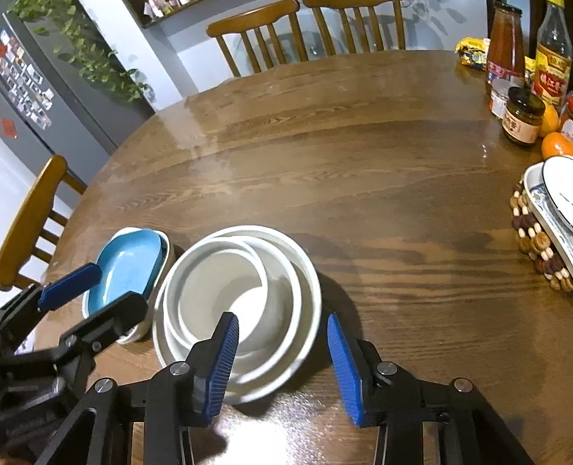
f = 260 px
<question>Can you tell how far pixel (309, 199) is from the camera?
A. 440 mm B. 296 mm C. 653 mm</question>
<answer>B</answer>
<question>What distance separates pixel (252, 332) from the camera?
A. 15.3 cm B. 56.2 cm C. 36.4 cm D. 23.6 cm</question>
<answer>A</answer>
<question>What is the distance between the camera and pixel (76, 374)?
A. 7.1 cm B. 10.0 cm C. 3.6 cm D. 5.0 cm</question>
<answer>A</answer>
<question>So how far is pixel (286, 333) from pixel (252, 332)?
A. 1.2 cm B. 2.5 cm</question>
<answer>B</answer>
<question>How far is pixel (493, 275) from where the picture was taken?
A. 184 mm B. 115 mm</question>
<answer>A</answer>
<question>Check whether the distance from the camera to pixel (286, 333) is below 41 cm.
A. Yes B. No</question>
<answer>A</answer>
